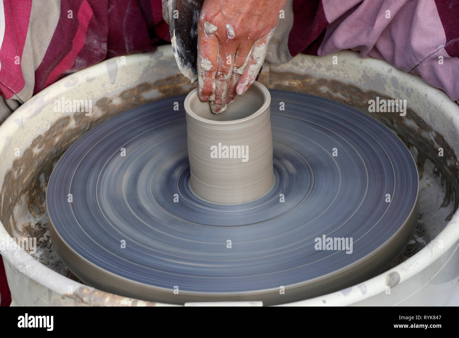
Q: How broad is the clay cylinder?
A: 7.1 centimeters
Q: How long is the potter's wheel, measured along its longest visible side?
A: 31.5 centimeters
Q: The clay pot rim located at 232,121 and the clay cylinder located at 230,147: distance?
A: 2.4 centimeters
Q: how long is the thing, the clay pot rim
A: 7.1 centimeters
